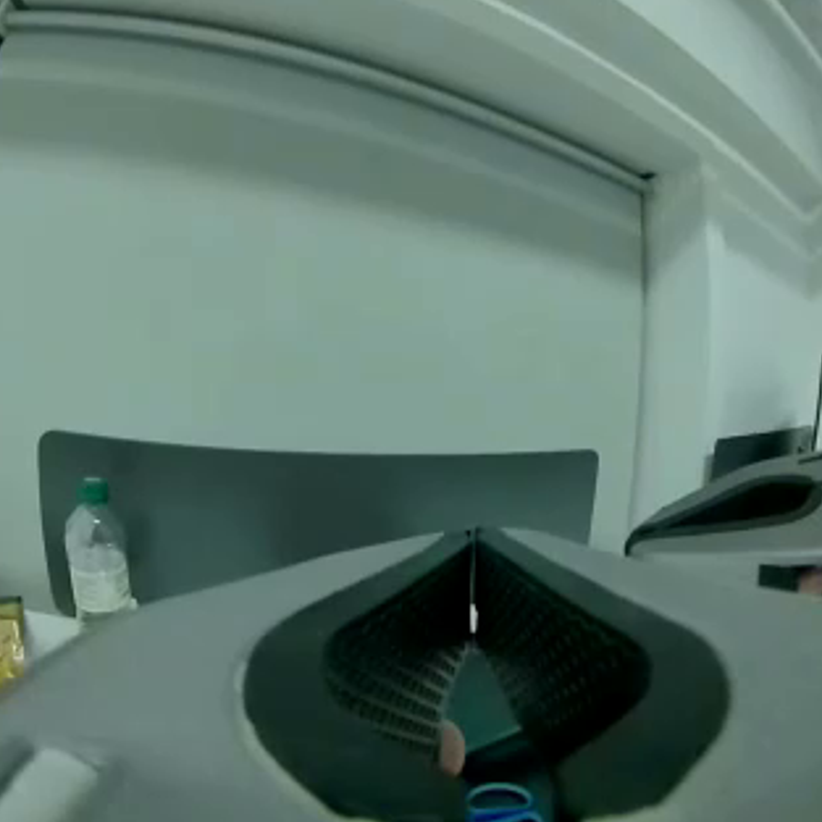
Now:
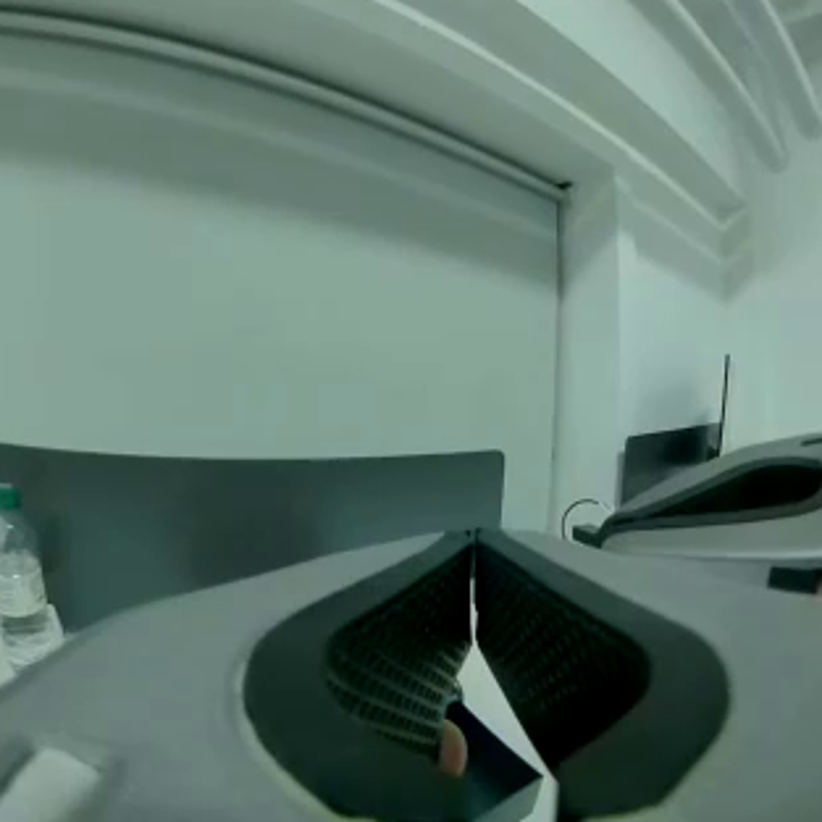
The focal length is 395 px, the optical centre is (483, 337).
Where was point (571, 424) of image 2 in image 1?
[655, 424]
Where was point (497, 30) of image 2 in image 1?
[576, 16]
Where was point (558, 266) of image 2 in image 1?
[642, 260]
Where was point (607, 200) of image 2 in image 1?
[695, 191]
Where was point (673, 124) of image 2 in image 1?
[757, 110]
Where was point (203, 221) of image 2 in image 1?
[289, 215]
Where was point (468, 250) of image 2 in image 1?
[552, 243]
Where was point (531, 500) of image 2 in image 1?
[611, 501]
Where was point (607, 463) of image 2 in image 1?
[694, 465]
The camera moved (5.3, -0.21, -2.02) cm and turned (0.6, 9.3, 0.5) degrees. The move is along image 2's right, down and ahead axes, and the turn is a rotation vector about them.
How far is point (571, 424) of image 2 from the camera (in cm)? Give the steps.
Match in image 1: (655, 424)
Lens distortion: too large to triangulate
Depth ≈ 115.3 cm
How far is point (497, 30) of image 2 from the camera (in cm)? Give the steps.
Match in image 1: (576, 16)
Lens distortion: too large to triangulate
Depth ≈ 89.4 cm
